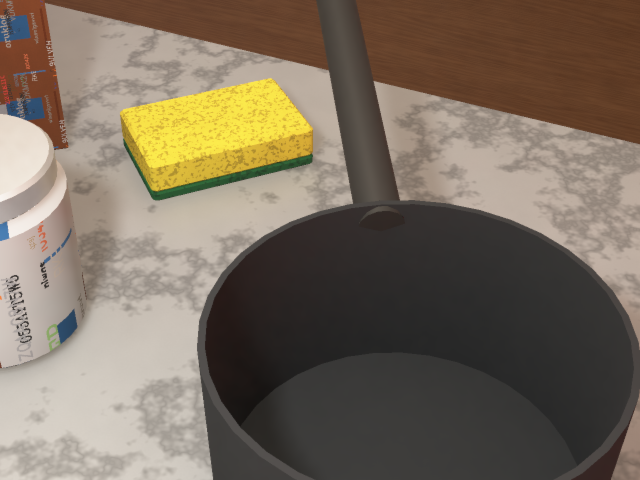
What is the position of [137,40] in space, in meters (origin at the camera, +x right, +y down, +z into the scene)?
(-0.135, -0.148, 0.783)

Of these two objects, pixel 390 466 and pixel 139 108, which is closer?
pixel 390 466

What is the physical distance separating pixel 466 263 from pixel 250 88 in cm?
24.9

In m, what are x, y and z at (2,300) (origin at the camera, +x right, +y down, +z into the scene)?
(-0.147, 0.028, 0.489)

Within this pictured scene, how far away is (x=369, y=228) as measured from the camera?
0.48m

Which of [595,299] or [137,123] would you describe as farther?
[137,123]

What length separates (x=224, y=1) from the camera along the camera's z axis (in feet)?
8.41

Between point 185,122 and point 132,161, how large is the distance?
0.04 m

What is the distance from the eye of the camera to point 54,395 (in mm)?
508

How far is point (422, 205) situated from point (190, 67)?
331 mm

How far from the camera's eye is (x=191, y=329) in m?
0.55

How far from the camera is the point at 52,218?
0.49 metres

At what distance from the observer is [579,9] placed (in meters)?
2.56

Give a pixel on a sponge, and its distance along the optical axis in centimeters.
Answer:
(215, 138), 63.5 centimeters

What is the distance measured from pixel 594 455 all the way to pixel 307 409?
0.17 metres

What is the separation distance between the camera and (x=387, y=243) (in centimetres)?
48.6

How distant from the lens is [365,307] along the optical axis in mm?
508

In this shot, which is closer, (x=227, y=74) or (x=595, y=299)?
(x=595, y=299)
